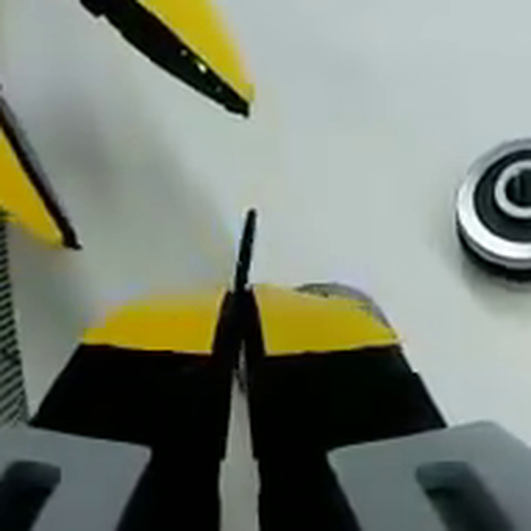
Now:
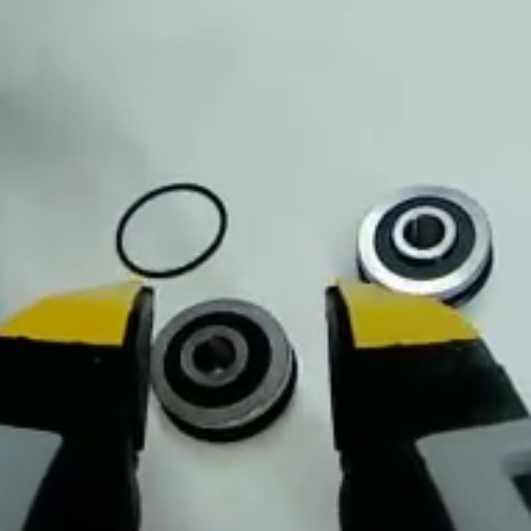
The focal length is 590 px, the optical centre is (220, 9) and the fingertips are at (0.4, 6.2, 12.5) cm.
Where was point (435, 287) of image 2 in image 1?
out of view
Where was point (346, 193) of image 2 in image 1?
[437, 159]
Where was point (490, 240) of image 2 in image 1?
out of view
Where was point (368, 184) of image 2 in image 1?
[456, 149]
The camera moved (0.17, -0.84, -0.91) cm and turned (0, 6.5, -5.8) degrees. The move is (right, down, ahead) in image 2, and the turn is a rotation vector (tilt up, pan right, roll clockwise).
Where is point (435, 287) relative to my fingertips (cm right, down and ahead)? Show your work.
Match in image 1: out of view, so can't triangulate
Depth ≈ 14.8 cm
Right of the camera ≈ 6.2 cm
Down from the camera ≈ 8.0 cm
From the fingertips = (right, down, depth) - fingertips = (6.2, 8.0, 14.8) - (0.4, 6.2, 12.5) = (5.8, 1.8, 2.3) cm
Between the fingers? no
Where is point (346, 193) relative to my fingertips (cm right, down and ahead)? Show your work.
Match in image 1: (437, 159)
Lens distortion: too large to triangulate
Depth ≈ 20.8 cm
Right of the camera ≈ 4.7 cm
Down from the camera ≈ 6.8 cm
From the fingertips = (right, down, depth) - fingertips = (4.7, 6.8, 20.8) - (0.4, 6.2, 12.5) = (4.3, 0.6, 8.3) cm
Between the fingers? no
